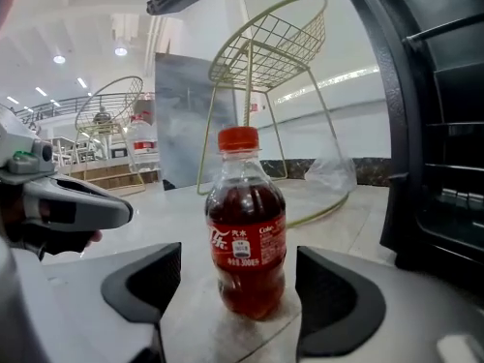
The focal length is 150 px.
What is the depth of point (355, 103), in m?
0.385
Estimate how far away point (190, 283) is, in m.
0.144
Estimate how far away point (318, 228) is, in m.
0.230
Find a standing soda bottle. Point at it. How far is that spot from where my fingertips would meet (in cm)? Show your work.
Where the fingertips would meet: at (225, 243), depth ≈ 10.7 cm
Standing soda bottle: at (244, 212), depth ≈ 8.1 cm
Ahead = object depth - fingertip depth = 8.1 - 10.7 = -2.6 cm
Right of the fingertips ≈ 1.3 cm
Down from the fingertips ≈ -3.1 cm
Distance = √(ahead² + right² + down²) = √((-2.6)² + 1.3² + (-3.1)²) = 4.2 cm
